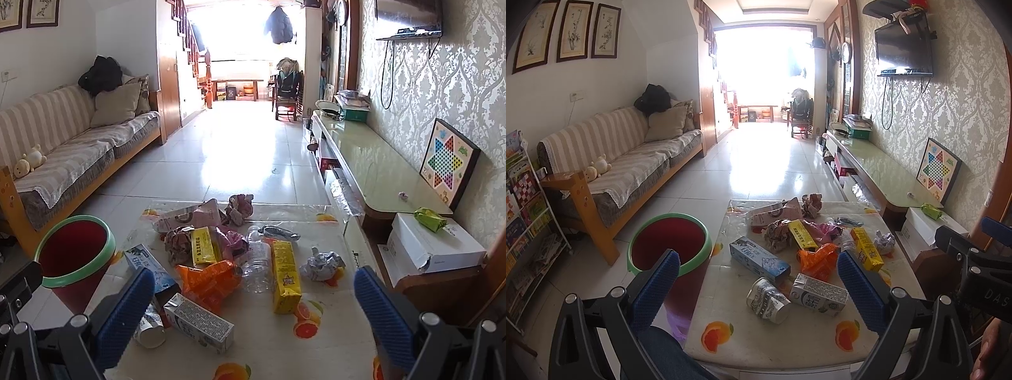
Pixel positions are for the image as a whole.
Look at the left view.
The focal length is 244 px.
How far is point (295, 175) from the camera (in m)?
1.825
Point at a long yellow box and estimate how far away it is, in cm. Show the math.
Location: (285, 275)
Endpoints: (273, 277), (299, 277)
Span in pixels = 299 - 273 = 26 px
Real span ~ 4.3 cm
Depth = focal length * real span / span in pixels = 244 * 4.3 / 26 = 40.4 cm
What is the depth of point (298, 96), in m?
3.098
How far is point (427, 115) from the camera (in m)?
0.898
